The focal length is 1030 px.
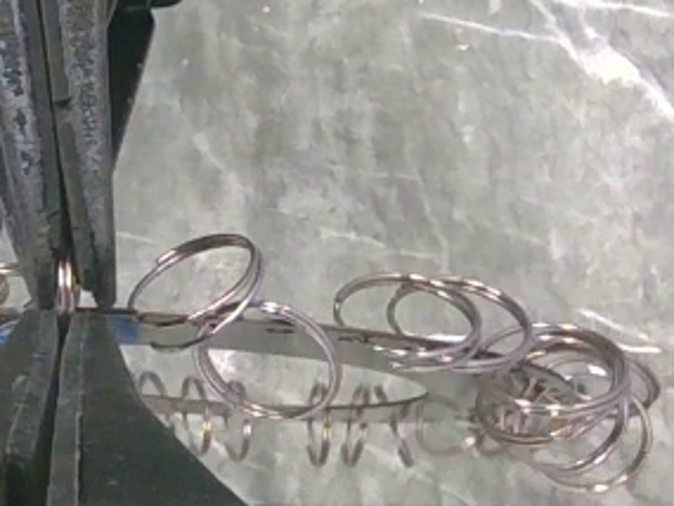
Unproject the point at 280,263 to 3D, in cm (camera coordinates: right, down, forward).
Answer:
(-2.5, 0.4, 43.6)

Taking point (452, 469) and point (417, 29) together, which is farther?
point (417, 29)

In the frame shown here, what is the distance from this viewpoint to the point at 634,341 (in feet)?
1.33

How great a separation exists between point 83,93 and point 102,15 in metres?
0.01

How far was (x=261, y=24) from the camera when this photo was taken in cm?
47.2

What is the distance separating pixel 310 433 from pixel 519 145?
142mm

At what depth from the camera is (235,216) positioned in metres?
0.45

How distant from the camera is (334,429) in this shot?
0.41 meters

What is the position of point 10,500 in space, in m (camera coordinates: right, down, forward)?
(-0.026, 0.020, 0.079)

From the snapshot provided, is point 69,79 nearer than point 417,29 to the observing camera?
Yes

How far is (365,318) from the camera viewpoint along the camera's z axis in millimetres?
424

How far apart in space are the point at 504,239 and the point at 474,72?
7.4 cm

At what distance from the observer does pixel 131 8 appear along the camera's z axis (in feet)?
0.63

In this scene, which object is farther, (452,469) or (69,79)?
(452,469)

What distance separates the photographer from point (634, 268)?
1.358 ft

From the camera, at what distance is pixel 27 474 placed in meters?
0.09

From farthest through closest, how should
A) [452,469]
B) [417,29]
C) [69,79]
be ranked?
[417,29]
[452,469]
[69,79]

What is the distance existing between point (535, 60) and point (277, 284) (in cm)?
14.0

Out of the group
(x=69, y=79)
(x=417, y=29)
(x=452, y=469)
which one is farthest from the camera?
(x=417, y=29)

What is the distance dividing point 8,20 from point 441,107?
1.060 ft

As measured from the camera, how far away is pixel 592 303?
1.353ft

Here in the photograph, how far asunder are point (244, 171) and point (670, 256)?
168mm

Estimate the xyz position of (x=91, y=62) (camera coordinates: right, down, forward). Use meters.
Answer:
(-0.034, -0.027, 0.139)
